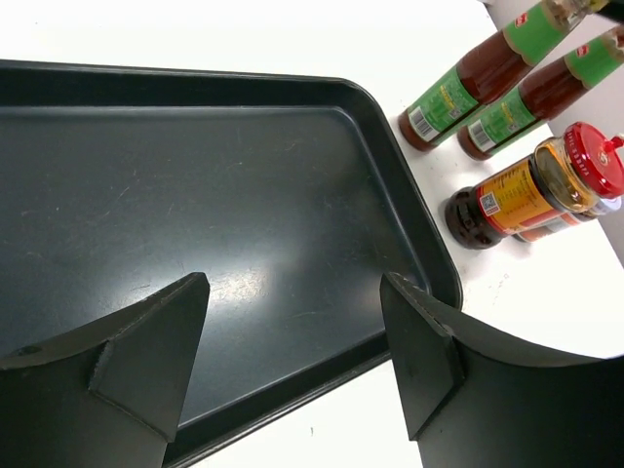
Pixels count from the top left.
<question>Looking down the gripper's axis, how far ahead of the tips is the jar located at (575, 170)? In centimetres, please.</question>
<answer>13.7 cm</answer>
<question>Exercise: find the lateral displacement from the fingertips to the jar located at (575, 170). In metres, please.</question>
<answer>right by 0.207 m</answer>
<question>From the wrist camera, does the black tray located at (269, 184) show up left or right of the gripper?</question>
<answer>left</answer>
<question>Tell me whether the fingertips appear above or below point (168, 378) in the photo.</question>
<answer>above</answer>
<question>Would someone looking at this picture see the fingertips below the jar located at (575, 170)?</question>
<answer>yes</answer>
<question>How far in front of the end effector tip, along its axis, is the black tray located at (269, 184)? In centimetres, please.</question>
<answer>14.0 cm</answer>
